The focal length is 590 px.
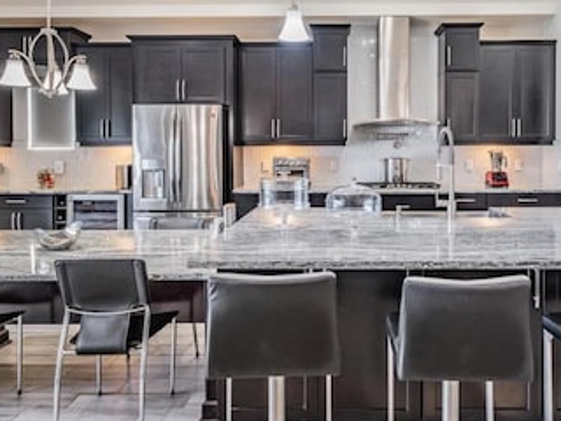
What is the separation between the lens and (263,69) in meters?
6.19

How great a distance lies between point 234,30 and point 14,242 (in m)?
3.94

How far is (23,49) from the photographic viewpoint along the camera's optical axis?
619cm

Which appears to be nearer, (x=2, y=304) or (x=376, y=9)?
(x=2, y=304)

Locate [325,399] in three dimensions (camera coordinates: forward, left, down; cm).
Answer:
(264, -21, 83)

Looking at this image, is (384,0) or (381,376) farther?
(384,0)

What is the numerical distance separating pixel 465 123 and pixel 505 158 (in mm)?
640

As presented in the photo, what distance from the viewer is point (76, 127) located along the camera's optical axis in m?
6.41

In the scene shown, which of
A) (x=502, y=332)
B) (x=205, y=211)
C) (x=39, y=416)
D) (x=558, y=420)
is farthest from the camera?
(x=205, y=211)

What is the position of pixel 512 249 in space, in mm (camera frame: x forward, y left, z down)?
(2231, -911, 153)

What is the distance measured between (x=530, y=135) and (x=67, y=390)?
491cm

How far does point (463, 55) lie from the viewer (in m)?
5.90

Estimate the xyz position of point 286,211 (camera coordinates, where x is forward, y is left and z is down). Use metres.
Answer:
(3.70, -0.05, 0.00)

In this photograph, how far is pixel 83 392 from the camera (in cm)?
327

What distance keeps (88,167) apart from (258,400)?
4719mm

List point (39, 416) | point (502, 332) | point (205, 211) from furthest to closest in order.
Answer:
point (205, 211)
point (39, 416)
point (502, 332)

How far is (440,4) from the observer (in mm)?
5934

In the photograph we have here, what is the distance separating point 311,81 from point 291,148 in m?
0.78

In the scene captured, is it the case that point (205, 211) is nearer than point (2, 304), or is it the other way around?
point (2, 304)

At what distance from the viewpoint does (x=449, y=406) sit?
76.3 inches

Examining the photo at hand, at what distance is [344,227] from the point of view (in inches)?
115

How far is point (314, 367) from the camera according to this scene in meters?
1.88

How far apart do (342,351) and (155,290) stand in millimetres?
1099
